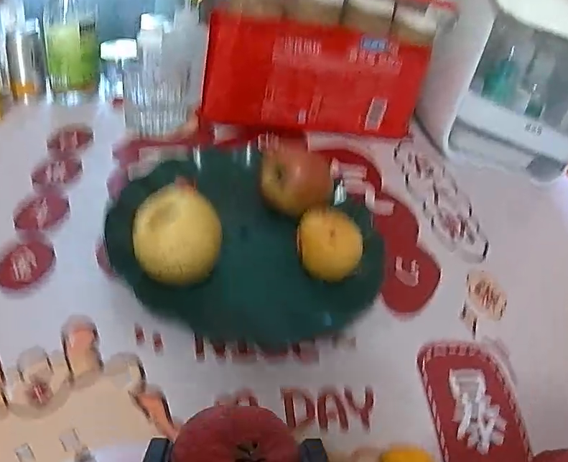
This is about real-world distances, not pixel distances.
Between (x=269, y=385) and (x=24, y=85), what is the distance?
53.2 centimetres

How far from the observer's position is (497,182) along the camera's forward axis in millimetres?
613

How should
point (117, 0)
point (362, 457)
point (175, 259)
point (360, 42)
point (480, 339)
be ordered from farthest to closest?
point (117, 0) → point (360, 42) → point (480, 339) → point (175, 259) → point (362, 457)

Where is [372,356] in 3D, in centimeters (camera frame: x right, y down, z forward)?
(7.0, 9.4, 33.0)

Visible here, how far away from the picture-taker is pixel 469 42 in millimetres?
511

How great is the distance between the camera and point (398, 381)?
31.7 centimetres

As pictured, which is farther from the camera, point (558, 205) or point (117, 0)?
point (558, 205)

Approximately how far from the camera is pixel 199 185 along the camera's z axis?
420mm

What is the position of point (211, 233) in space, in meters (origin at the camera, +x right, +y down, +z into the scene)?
(-0.052, 0.002, 0.318)

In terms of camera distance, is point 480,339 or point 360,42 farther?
point 360,42

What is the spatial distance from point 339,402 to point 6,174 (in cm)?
40.6

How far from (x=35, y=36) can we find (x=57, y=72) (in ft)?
0.219

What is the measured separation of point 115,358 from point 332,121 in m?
0.403

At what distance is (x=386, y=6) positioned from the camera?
0.482 meters

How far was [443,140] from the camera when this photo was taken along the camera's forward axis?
1.951 feet

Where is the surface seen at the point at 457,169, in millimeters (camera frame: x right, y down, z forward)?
(247, -99, 602)

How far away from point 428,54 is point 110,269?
1.502 feet

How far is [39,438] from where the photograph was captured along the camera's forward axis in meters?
0.224

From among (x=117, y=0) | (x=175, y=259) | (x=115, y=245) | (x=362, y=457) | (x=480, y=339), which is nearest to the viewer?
(x=362, y=457)

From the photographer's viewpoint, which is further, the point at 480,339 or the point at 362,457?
the point at 480,339

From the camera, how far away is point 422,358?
33.9 centimetres

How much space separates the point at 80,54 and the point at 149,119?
0.151m

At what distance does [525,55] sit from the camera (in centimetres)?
51.4
